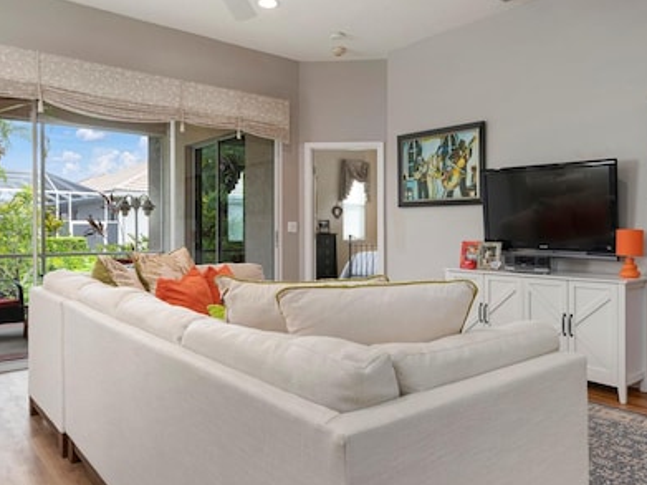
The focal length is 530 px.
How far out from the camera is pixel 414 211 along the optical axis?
5356 millimetres

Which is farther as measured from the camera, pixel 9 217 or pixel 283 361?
pixel 9 217

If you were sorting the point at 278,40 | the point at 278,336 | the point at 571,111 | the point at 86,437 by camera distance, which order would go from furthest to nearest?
the point at 278,40 → the point at 571,111 → the point at 86,437 → the point at 278,336

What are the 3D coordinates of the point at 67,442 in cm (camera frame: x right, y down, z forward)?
(-120, 94, 257)

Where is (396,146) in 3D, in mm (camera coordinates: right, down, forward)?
(764, -1005, 5512)

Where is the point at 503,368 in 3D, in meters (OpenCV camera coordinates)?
(0.47, 0.32, 1.37)

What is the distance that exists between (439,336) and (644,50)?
320cm

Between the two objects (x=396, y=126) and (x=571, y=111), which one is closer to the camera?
(x=571, y=111)

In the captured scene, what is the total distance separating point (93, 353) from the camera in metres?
2.15

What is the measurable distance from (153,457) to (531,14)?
4.25 metres

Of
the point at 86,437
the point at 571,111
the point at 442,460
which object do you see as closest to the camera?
the point at 442,460

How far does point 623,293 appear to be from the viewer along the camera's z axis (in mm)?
3328

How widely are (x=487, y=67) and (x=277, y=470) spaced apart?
433 cm

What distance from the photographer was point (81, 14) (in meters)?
4.51

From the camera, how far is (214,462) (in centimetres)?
134

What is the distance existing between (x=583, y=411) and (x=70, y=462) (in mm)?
2229

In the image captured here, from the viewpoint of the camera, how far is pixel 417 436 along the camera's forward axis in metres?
1.06

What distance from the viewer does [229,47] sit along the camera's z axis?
540cm

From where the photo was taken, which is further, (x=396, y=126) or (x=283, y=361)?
(x=396, y=126)

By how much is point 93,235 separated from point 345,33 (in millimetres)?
2969

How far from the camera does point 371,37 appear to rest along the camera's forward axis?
5.14 meters

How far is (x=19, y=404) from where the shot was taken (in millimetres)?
3404

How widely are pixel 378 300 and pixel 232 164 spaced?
447cm
